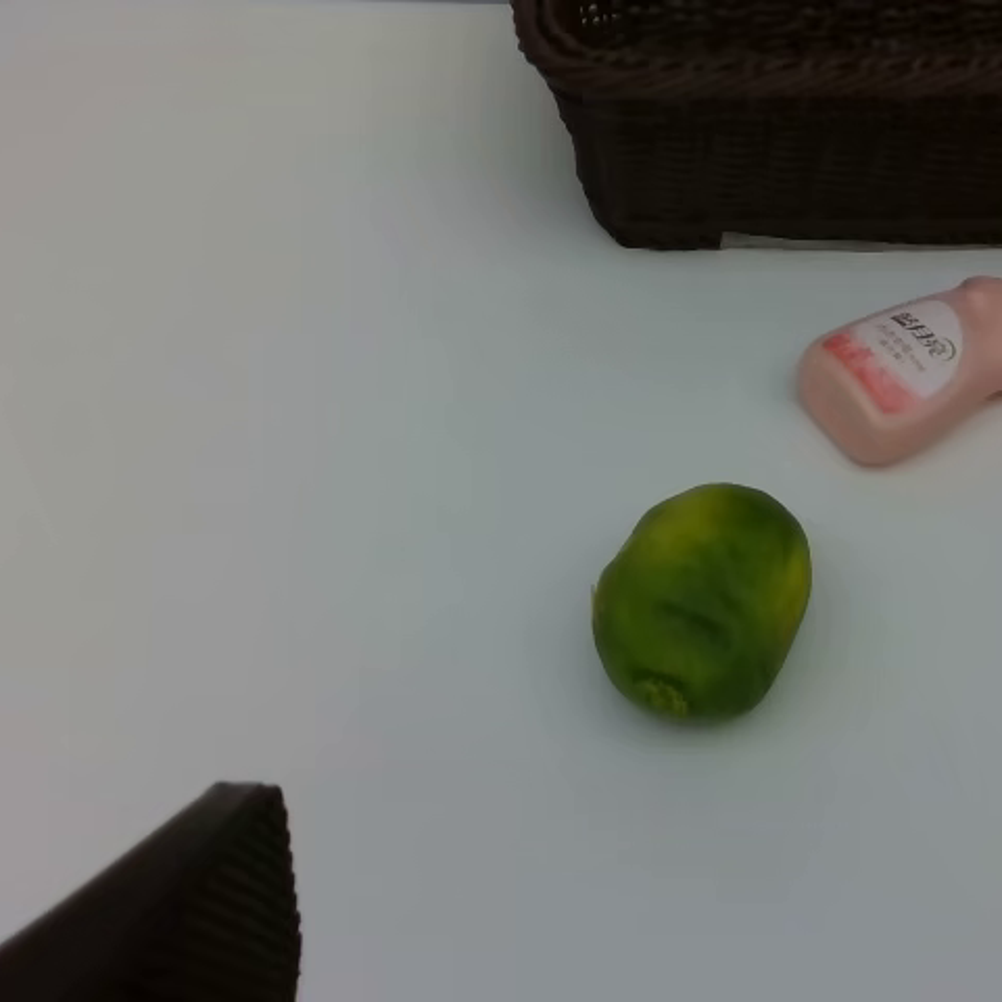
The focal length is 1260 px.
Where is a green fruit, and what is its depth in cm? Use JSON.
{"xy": [700, 598], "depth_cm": 35.8}
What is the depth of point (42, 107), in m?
0.551
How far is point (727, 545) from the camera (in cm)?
36.6
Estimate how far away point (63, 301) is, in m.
0.481
